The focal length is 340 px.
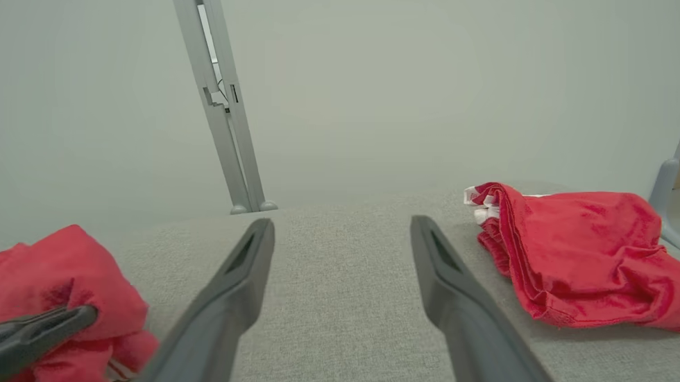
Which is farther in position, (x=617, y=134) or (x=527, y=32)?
(x=617, y=134)

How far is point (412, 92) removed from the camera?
2.240 feet

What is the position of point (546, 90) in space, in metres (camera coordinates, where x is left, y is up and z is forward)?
(-0.411, 0.200, 0.695)

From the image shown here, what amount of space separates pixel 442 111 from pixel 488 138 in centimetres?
12.0

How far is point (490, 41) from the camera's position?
2.131ft

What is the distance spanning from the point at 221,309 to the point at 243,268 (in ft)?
0.04

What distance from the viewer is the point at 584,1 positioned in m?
0.62

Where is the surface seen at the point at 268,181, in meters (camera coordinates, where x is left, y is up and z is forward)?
(0.158, 0.019, 0.753)

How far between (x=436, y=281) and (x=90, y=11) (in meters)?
0.77

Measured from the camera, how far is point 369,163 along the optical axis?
29.29 inches

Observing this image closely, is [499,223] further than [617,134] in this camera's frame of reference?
No

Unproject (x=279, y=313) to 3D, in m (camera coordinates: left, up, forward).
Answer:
(0.051, -0.103, 0.282)

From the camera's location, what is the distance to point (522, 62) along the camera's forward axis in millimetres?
668

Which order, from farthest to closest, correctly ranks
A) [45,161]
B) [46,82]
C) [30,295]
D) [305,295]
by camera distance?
[45,161], [46,82], [305,295], [30,295]

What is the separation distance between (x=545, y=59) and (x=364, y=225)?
0.54 m

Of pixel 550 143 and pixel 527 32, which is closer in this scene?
pixel 527 32

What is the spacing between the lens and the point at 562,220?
0.29 m

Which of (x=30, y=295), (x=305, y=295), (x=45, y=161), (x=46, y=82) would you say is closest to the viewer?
(x=30, y=295)

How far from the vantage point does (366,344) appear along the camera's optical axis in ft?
0.82

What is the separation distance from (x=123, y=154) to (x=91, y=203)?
156 mm

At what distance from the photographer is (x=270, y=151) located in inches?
28.43

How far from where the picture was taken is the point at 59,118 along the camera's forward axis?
0.66 m

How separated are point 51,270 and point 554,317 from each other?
1.037 feet
